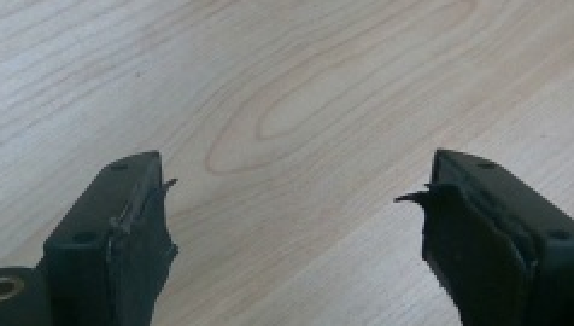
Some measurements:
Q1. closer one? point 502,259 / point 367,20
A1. Point 502,259.

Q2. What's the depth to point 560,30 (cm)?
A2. Point 560,30 sits about 22.0cm away.

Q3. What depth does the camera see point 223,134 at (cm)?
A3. 18.4cm from the camera.

